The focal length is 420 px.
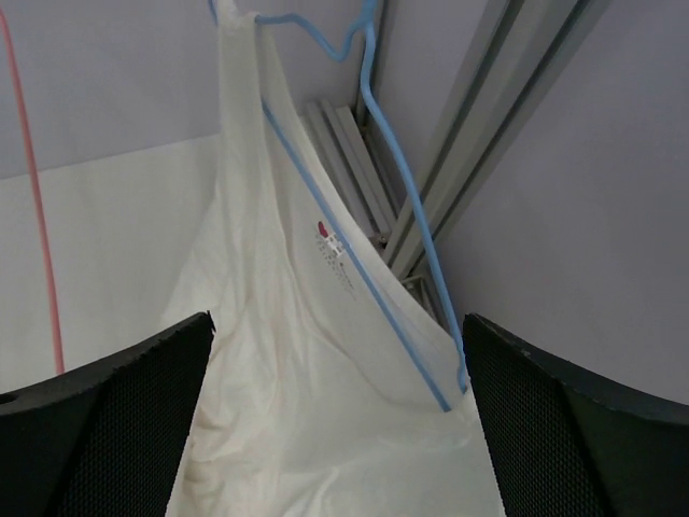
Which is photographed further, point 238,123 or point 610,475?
point 238,123

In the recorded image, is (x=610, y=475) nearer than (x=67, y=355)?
Yes

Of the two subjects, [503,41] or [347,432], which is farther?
[347,432]

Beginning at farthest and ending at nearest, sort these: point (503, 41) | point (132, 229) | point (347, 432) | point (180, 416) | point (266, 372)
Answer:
1. point (132, 229)
2. point (266, 372)
3. point (347, 432)
4. point (503, 41)
5. point (180, 416)

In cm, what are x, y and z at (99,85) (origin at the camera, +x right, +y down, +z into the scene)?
(-30.7, -22.1, 52.3)

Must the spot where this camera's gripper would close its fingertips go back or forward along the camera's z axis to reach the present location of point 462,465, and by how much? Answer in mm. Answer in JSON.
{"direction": "forward", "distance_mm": 72}

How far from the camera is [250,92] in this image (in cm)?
30.0

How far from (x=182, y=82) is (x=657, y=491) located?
0.628 m

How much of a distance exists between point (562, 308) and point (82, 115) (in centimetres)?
61.6

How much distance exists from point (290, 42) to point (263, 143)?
0.319m

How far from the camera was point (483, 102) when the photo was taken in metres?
0.247

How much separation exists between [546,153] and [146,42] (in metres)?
0.459

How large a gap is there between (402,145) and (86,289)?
47.6 centimetres

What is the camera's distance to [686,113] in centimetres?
22.1

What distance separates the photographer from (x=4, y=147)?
56.0 centimetres

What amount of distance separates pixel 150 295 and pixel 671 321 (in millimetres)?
555

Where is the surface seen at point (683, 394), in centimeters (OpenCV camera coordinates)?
(21.5, 8.4, 26.5)

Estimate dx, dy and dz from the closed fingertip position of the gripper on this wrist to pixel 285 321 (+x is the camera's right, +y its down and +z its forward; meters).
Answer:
(-0.055, 0.039, 0.276)

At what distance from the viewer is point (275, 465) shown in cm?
44.4

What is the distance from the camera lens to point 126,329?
21.47 inches

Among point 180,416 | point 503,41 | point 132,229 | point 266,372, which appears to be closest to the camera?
point 180,416

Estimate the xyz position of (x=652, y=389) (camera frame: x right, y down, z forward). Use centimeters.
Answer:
(21.3, 8.8, 28.7)

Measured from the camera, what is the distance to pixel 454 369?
0.220m

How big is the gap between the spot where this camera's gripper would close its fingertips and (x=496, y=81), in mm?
169

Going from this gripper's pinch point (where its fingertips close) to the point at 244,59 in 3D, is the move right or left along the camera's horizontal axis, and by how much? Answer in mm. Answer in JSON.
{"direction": "left", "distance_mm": 64}

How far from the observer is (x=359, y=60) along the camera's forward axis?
0.626 metres

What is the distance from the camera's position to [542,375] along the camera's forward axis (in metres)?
0.094
